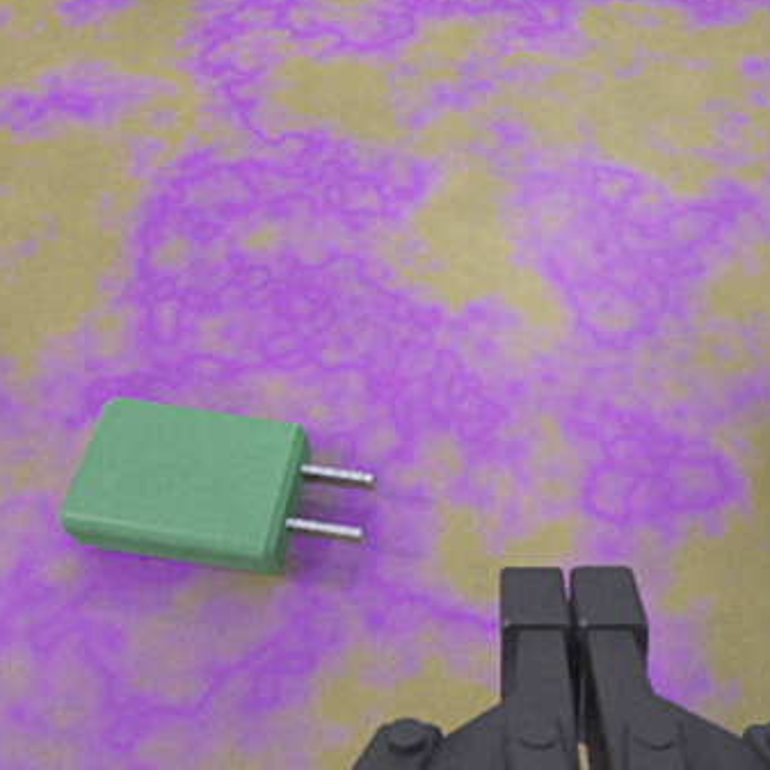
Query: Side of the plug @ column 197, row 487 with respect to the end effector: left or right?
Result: The plug @ column 197, row 487? left.
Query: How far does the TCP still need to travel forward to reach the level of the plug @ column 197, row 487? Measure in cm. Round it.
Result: About 5 cm.
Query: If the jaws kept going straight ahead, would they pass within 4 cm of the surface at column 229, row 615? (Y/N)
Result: N.
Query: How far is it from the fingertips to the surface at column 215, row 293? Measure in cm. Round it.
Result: 14 cm away.
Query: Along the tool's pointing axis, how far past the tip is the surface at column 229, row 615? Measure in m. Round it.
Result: Approx. 0.04 m.
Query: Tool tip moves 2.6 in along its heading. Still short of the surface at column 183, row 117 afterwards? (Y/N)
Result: Y.
